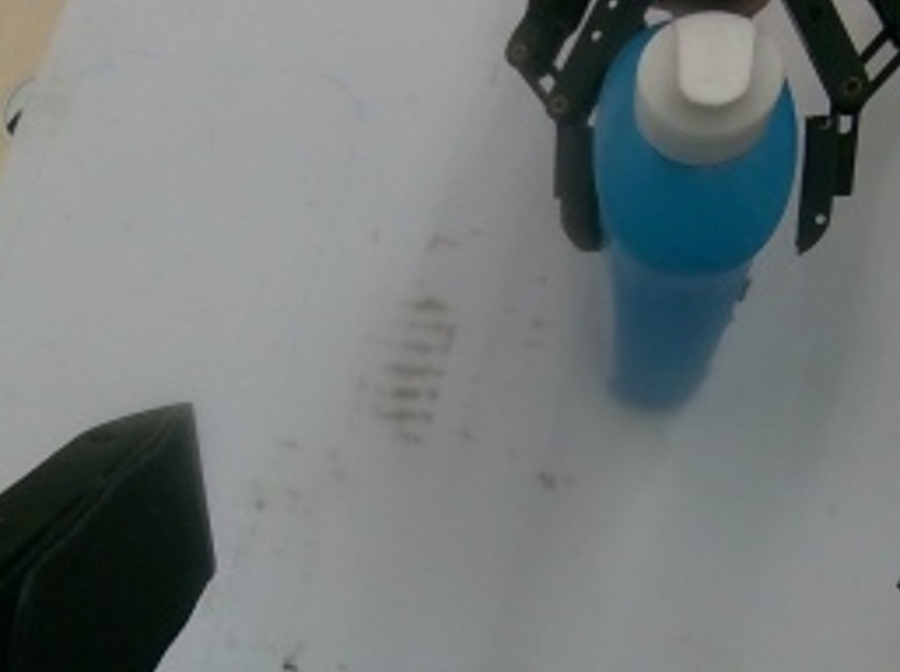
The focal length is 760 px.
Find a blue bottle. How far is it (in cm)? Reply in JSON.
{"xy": [695, 120], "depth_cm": 17.0}
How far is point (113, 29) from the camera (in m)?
0.437
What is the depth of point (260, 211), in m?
0.397
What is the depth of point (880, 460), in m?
0.328
